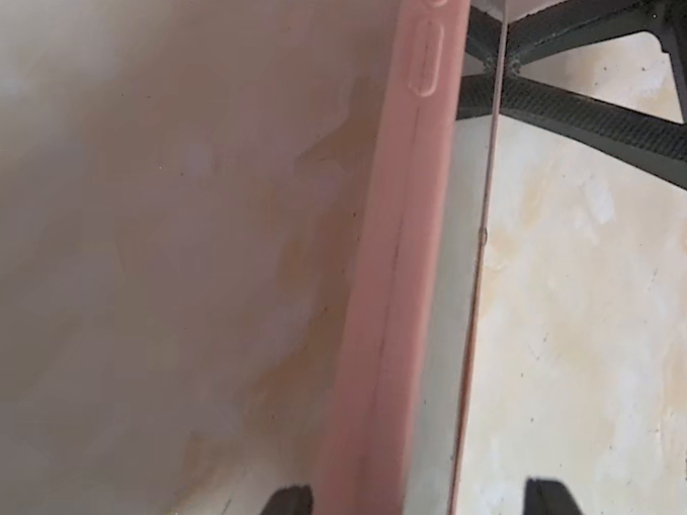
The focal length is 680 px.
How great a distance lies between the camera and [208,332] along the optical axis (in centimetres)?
13.9

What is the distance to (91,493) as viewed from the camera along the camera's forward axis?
12.8cm

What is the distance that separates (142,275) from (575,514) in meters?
0.083

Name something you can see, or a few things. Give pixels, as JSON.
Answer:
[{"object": "salmon-pink rubbery phone case", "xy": [402, 245]}]

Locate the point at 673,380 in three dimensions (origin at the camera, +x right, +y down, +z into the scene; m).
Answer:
(0.115, 0.039, 0.233)

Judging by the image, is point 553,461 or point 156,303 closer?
point 156,303

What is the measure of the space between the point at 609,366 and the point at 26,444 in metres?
0.162

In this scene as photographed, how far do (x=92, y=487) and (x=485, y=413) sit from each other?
0.312 feet

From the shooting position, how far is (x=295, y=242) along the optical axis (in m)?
0.150

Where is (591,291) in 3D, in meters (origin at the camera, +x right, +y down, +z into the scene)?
(0.078, 0.009, 0.209)

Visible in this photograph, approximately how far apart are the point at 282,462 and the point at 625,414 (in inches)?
4.84

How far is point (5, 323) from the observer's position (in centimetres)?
12.0

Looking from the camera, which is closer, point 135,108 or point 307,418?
point 135,108

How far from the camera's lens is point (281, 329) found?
14.8cm

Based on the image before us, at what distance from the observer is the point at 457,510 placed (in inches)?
6.90

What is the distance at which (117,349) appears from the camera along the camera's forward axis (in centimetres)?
13.0

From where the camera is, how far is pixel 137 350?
0.132m
